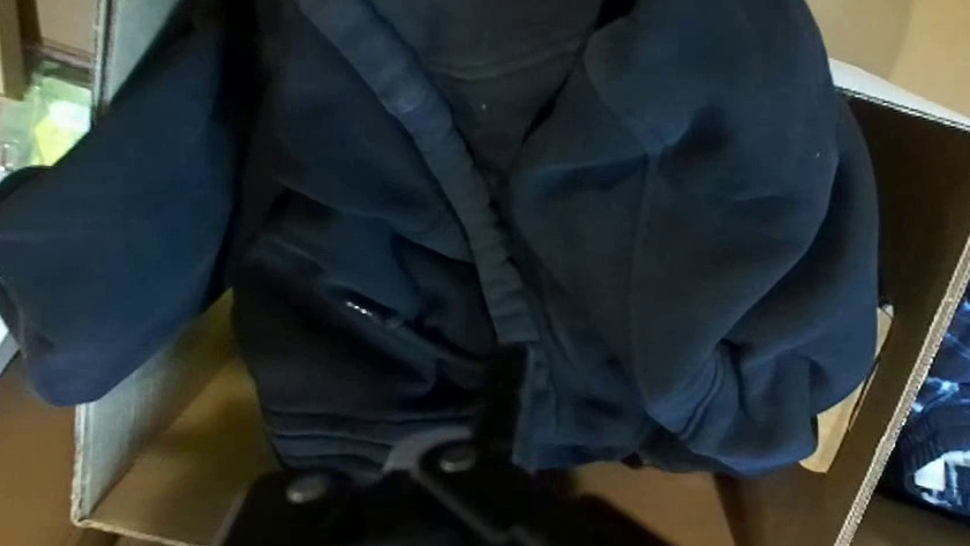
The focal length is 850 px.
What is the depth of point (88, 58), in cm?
56.1
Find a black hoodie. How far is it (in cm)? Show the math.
Pixel: (559, 179)
Endpoints: (4, 188), (872, 172)
Apparent size = sqrt((872 - 4)^2 + (188 - 172)^2) = 868 px
True size ≈ 36.0 cm
Depth = focal length * true size / apparent size = 850 * 36.0 / 868 = 35.3 cm
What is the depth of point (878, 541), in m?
0.72
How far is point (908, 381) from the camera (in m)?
0.41
